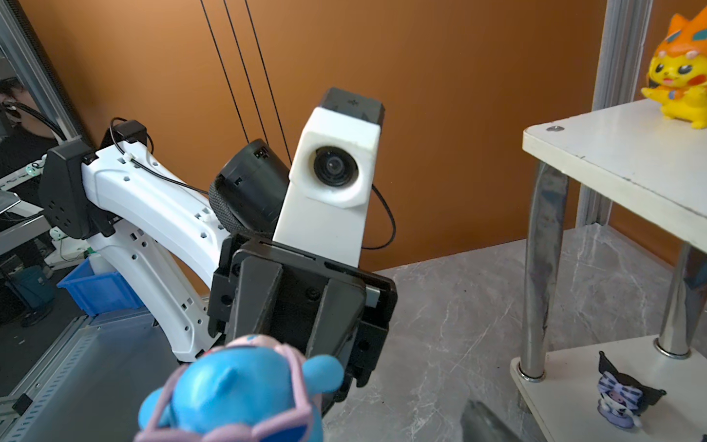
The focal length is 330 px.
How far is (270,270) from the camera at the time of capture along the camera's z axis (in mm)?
157

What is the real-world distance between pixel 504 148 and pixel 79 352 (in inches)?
40.71

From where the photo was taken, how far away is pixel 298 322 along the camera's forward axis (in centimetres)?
16.9

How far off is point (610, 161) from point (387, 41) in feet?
1.521

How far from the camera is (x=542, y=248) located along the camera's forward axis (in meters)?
0.337

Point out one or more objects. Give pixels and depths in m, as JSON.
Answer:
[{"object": "black-purple eared heads", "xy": [624, 399], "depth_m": 0.332}]

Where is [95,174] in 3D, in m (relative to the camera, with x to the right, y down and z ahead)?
(-0.250, -0.042, 0.295)

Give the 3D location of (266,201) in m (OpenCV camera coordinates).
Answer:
(-0.067, -0.014, 0.243)

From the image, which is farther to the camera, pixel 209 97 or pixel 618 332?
pixel 209 97

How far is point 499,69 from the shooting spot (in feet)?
2.106

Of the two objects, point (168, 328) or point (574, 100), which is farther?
point (574, 100)

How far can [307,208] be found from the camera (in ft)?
0.545

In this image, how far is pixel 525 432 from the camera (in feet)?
1.405

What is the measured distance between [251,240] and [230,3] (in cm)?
53.0

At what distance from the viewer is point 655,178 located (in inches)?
8.01

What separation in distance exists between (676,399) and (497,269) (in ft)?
1.085

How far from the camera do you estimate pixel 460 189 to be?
2.418 ft
